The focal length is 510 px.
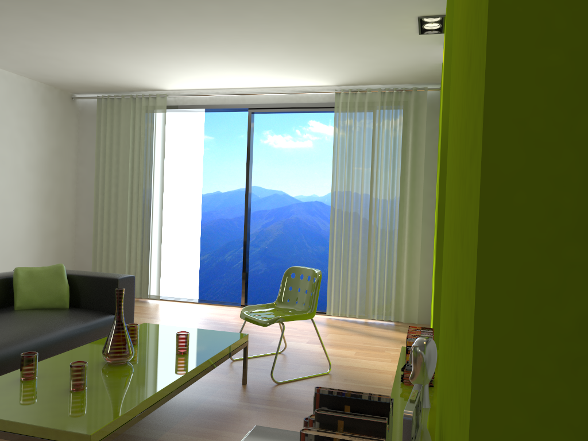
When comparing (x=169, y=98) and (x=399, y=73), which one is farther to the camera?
(x=169, y=98)

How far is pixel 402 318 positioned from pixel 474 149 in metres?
5.34

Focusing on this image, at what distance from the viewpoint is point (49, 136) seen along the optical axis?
249 inches

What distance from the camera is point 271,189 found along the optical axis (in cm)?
1242

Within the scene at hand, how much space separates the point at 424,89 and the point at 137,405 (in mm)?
4508

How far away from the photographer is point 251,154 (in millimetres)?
6285

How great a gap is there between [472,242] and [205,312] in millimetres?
5627

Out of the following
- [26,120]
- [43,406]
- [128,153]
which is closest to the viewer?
[43,406]

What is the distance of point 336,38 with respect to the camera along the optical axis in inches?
165

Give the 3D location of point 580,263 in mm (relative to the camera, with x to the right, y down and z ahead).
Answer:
(224, 34, 399)

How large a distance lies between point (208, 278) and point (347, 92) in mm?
7597

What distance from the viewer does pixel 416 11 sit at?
11.7 feet

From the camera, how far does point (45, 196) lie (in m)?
6.29

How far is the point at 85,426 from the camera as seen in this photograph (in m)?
1.95

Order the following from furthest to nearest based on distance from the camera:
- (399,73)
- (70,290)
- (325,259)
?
(325,259) → (399,73) → (70,290)

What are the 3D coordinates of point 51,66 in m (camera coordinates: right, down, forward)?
(-2.57, -1.63, 5.39)

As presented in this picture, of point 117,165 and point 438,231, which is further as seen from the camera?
point 117,165

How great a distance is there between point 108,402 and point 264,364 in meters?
1.88

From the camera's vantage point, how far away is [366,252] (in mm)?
5701

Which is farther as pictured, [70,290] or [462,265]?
[70,290]

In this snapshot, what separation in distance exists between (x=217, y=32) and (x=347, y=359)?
288 centimetres

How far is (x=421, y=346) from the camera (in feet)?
7.14

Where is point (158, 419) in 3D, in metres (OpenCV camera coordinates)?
(-0.76, 1.12, 2.87)
